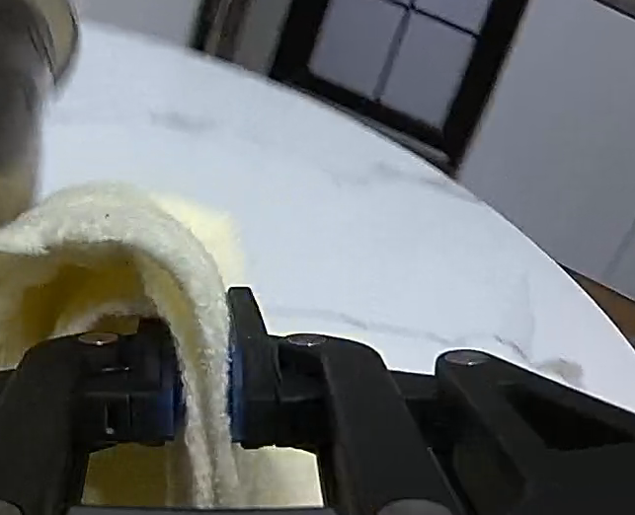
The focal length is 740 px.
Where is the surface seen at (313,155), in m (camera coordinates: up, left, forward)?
(0.057, 0.002, 0.411)

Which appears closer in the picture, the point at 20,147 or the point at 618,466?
the point at 618,466

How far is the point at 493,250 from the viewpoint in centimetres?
39.0

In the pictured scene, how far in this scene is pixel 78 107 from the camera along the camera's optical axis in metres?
0.364

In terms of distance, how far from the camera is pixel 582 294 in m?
0.384

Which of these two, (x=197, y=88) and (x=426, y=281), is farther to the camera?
(x=197, y=88)

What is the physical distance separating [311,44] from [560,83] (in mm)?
1087

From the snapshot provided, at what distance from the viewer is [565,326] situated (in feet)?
1.154

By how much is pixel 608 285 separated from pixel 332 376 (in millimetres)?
2014

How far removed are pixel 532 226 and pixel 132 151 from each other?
1.736 meters

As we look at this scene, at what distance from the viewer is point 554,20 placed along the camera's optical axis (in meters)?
1.680

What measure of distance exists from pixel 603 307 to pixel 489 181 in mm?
493

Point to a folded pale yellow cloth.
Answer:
(94, 242)

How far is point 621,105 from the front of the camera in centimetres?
171.3

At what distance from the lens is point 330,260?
0.330 meters

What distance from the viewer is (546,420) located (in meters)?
0.085

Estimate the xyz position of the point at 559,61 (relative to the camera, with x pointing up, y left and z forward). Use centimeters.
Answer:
(46.6, -61.9, 172.3)
